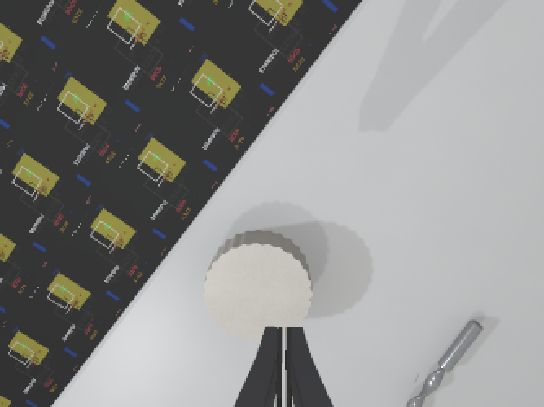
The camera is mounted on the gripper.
Let me know the depth of the cap at (258, 285). Give it in centimetres.
Answer:
19.7 cm
nearer the camera? the point at (121, 303) or the point at (383, 161)
Answer:
the point at (383, 161)
which of the point at (5, 210) and the point at (378, 170) does the camera see from farther away
Answer:
the point at (5, 210)
How far off is the point at (31, 41) from whoever took this picture, in centimetres?
Answer:
96.9 cm
the depth at the point at (17, 152), in centimetres?
Answer:
103.6 cm
